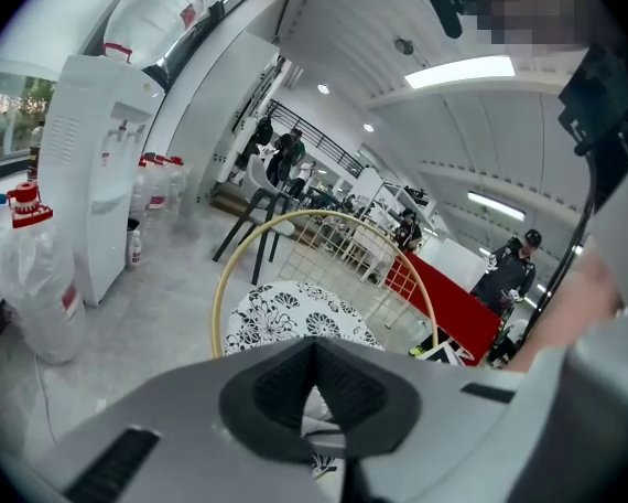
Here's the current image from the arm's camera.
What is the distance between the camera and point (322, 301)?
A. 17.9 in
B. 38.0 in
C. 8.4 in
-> A
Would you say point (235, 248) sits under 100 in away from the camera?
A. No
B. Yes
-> B
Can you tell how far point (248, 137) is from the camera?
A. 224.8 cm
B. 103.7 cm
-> A
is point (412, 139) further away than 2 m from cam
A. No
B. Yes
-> B
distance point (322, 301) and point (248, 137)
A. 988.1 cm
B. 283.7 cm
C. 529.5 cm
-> B
